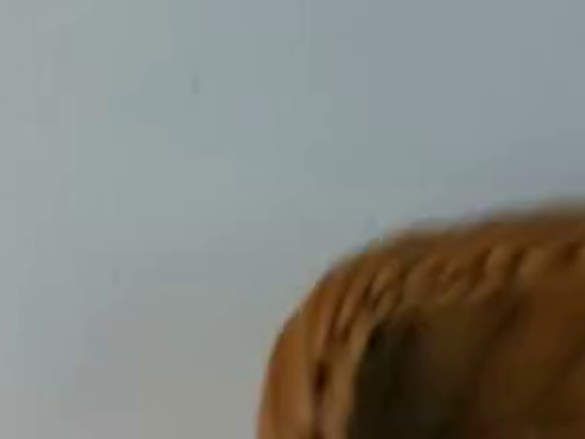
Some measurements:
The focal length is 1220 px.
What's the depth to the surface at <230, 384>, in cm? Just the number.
27
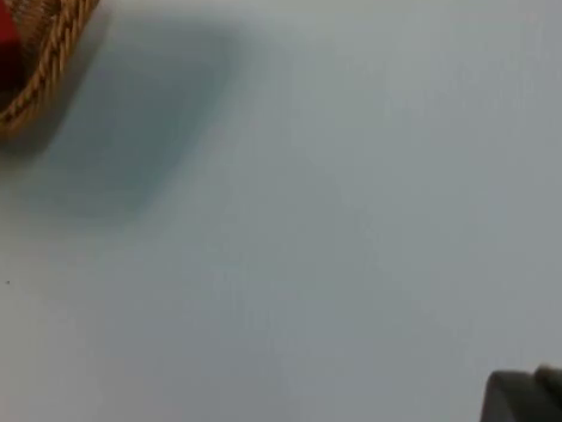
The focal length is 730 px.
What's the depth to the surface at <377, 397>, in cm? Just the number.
40
